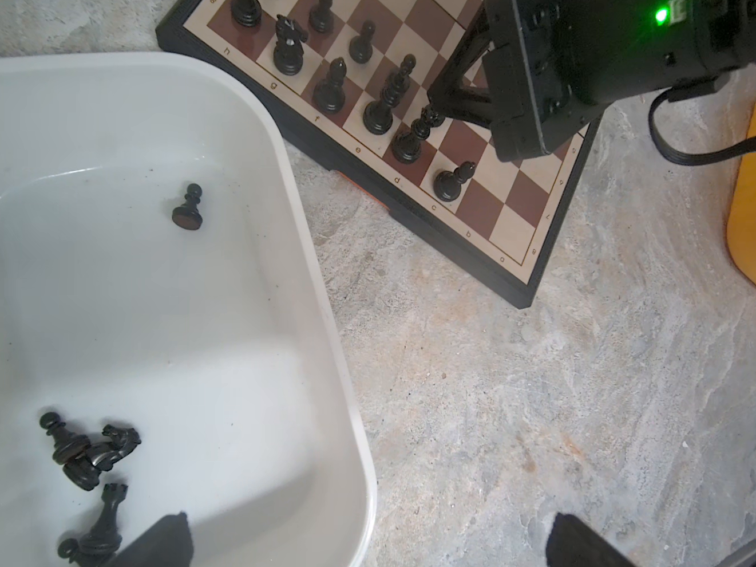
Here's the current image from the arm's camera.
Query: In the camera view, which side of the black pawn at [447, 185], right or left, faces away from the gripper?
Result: right
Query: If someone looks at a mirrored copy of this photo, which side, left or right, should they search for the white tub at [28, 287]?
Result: right
